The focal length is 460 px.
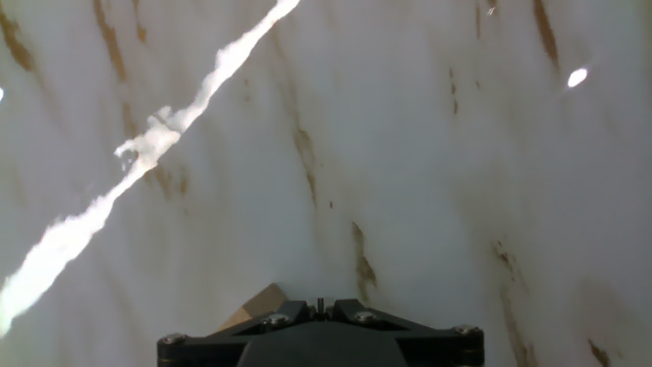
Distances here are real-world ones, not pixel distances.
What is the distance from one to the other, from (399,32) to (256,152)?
11.6cm

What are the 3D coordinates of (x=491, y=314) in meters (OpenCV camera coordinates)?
(0.094, 0.078, 0.268)

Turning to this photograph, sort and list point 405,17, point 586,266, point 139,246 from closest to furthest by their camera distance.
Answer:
point 586,266 → point 405,17 → point 139,246

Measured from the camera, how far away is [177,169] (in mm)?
303

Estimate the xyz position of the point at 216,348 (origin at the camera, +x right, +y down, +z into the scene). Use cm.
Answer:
(-2.7, 4.0, 10.9)

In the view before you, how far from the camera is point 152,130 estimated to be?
1.006 ft

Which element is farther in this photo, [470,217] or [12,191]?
[12,191]

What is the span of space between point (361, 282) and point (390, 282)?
1.8cm

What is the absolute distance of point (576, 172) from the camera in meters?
0.263

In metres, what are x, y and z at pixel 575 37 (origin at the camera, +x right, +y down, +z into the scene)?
(0.141, -0.082, 0.266)

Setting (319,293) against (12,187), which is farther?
(12,187)

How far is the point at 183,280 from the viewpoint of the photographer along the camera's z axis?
29.9 cm

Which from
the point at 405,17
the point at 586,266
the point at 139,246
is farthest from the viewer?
the point at 139,246

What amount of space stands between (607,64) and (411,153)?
0.120 m

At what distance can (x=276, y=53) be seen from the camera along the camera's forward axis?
0.967ft

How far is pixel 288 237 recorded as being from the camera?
289 millimetres

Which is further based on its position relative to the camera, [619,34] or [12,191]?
[12,191]

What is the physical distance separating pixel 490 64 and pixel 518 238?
0.103 metres

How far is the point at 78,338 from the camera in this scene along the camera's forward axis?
30.9cm

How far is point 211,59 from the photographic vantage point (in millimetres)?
302

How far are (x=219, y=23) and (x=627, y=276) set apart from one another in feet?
0.943

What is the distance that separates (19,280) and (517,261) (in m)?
0.326

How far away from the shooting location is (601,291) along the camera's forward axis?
0.259m
